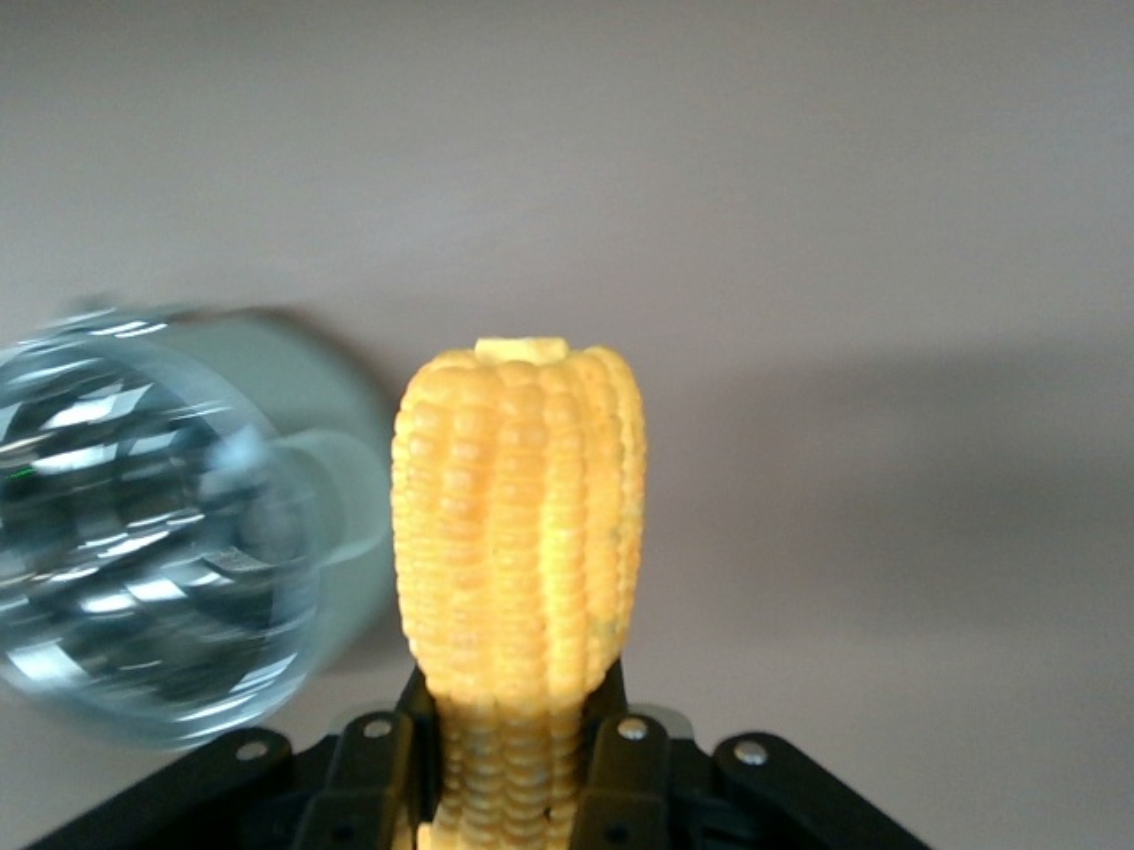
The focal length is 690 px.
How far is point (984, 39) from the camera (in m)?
0.354
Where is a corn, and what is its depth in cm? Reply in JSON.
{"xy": [518, 496], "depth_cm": 11.6}
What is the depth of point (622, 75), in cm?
39.0
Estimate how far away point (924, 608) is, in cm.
42.7
